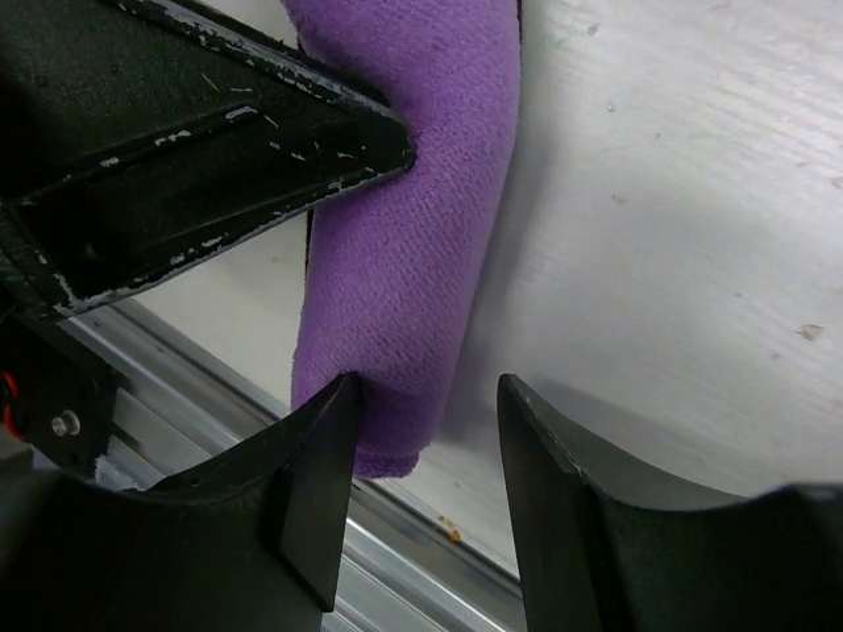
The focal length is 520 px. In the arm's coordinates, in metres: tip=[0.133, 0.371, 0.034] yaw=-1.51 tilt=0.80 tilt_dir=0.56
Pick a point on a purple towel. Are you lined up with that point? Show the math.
Purple towel: pixel (397, 249)
Spot straight below the gripper: (427, 386)
Error right in the image ≈ -0.001 m
Error up in the image ≈ 0.040 m
Image right, in the arm's axes = (cos(yaw), sin(yaw)) = (cos(-1.51), sin(-1.51)) = (0.061, -0.998)
Image up, in the arm's axes = (-sin(yaw), cos(yaw)) = (0.998, 0.061)
Move = error right · image right + error up · image up = -0.001 · (0.061, -0.998) + 0.040 · (0.998, 0.061) = (0.040, 0.003) m
New position = tip + move = (0.133, 0.371) + (0.040, 0.003) = (0.173, 0.374) m
Distance to move = √(0.040² + 0.003²) = 0.040 m
Lined up (within 0.02 m)? 0.040 ≥ 0.02, so no
